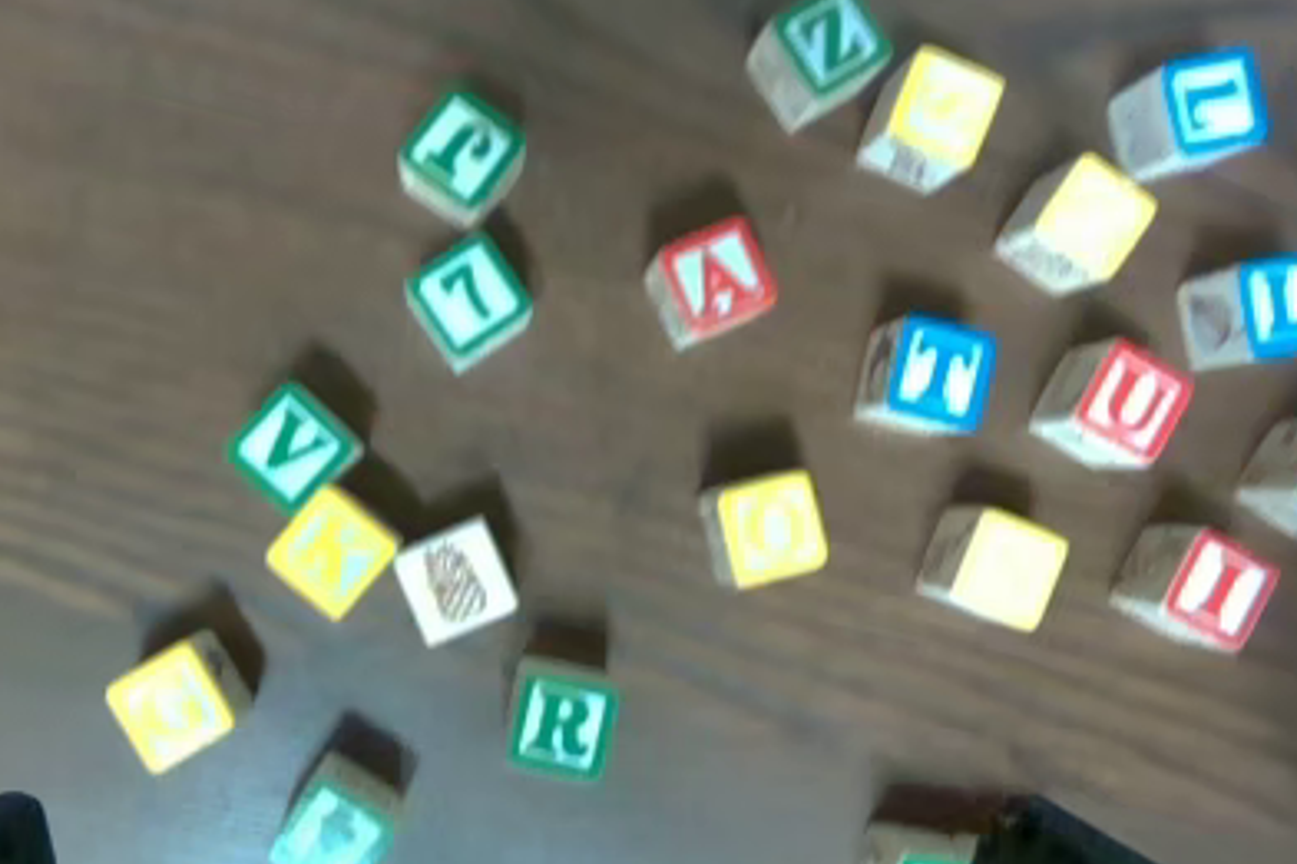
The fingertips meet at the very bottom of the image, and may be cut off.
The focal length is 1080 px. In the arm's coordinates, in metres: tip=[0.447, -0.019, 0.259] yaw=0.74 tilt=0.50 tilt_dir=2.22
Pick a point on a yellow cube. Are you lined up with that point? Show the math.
Yellow cube: pixel (335, 547)
Spot straight below the gripper: (460, 618)
Offset right in the picture ≈ -0.038 m
Offset up in the picture ≈ 0.020 m
Picture right, in the arm's axes = (cos(yaw), sin(yaw)) = (cos(0.74), sin(0.74)) = (0.738, 0.674)
Picture up, in the arm's axes = (-sin(yaw), cos(yaw)) = (-0.674, 0.738)
Move = offset right × picture right + offset up × picture up = -0.038 × (0.738, 0.674) + 0.020 × (-0.674, 0.738) = (-0.042, -0.011) m
Target = tip + move = (0.447, -0.019) + (-0.042, -0.011) = (0.405, -0.030) m
Distance to move = √((-0.042)² + (-0.011)²) = 0.043 m
Lined up (within 0.02 m)? 0.043 ≥ 0.02, so no
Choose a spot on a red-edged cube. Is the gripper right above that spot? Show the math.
Red-edged cube: pixel (709, 276)
Spot straight below the gripper: (460, 618)
Offset right in the picture ≈ 0.076 m
Offset up in the picture ≈ 0.107 m
Picture right, in the arm's axes = (cos(yaw), sin(yaw)) = (cos(0.74), sin(0.74)) = (0.738, 0.674)
Picture up, in the arm's axes = (-sin(yaw), cos(yaw)) = (-0.674, 0.738)
Move = offset right × picture right + offset up × picture up = 0.076 × (0.738, 0.674) + 0.107 × (-0.674, 0.738) = (-0.016, 0.130) m
Target = tip + move = (0.447, -0.019) + (-0.016, 0.130) = (0.431, 0.111) m
Distance to move = √((-0.016)² + 0.130²) = 0.131 m
Lined up (within 0.02 m)? 0.131 ≥ 0.02, so no
